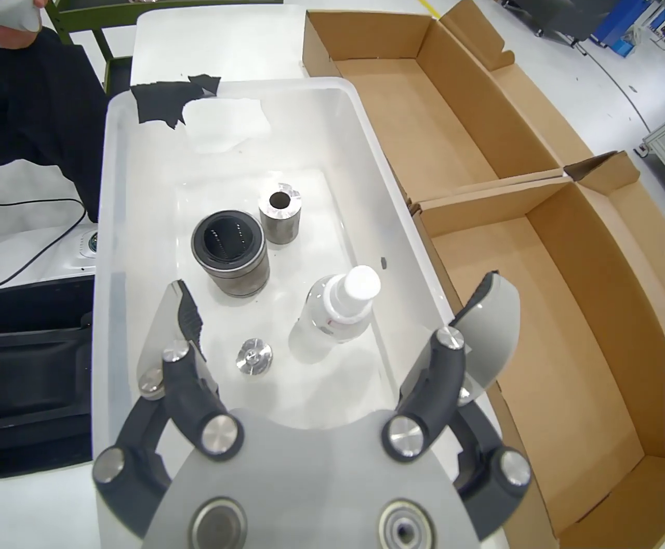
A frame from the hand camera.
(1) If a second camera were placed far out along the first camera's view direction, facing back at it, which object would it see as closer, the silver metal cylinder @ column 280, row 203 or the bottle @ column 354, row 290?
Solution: the silver metal cylinder
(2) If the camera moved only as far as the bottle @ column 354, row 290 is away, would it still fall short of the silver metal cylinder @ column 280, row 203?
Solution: yes
